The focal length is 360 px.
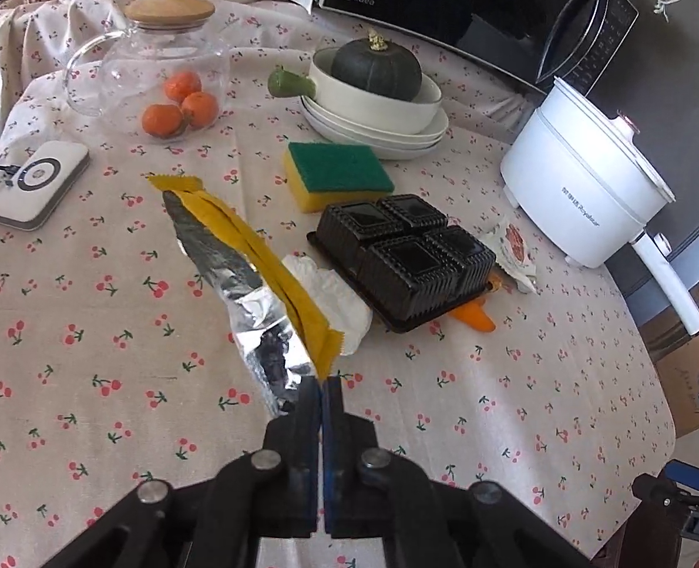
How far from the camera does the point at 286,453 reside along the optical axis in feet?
0.262

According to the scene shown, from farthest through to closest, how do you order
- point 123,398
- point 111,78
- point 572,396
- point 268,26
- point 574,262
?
point 574,262 > point 268,26 > point 572,396 > point 111,78 > point 123,398

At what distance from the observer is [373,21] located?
34.7 cm

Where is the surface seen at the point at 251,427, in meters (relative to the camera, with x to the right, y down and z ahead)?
(-0.054, 0.081, 0.187)

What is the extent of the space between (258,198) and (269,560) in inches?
10.25

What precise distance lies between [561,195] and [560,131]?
0.255 feet

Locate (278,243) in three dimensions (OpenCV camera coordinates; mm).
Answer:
(-53, -31, 265)

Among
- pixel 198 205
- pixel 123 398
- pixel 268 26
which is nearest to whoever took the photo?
pixel 198 205

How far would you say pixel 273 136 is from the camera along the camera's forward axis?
1.110 feet

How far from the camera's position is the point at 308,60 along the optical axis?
388mm

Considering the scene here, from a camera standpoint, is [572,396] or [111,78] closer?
[111,78]

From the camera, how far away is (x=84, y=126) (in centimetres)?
26.2

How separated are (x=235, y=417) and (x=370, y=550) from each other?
113mm

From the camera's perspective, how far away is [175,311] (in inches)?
8.19

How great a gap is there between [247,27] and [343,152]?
229 mm

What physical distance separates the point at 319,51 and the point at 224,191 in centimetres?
21.3

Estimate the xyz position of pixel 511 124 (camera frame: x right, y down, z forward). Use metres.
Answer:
(0.284, -0.275, 0.535)

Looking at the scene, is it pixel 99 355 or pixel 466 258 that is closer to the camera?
pixel 99 355

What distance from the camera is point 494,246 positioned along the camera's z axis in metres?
0.333

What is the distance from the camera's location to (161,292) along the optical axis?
0.692 feet

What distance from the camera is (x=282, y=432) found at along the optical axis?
88 millimetres

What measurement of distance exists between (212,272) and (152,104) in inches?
9.76

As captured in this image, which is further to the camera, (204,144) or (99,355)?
(204,144)
